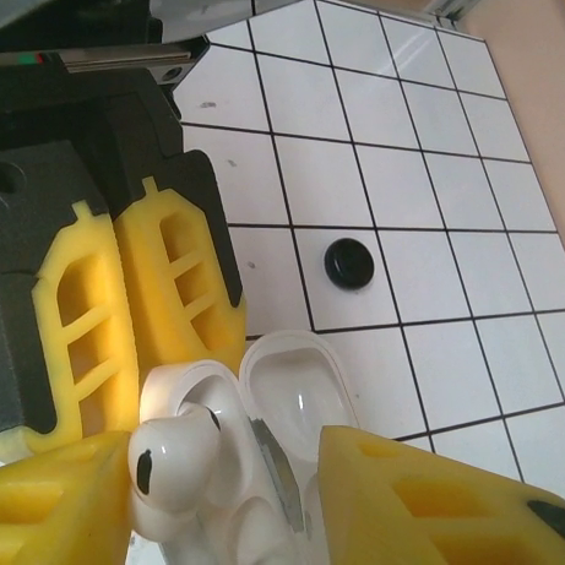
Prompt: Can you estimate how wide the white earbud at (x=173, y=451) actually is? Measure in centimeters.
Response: Roughly 1.4 cm

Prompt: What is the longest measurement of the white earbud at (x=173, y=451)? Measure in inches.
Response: Roughly 0.8 in

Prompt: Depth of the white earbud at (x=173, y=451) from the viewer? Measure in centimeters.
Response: Roughly 8.1 cm

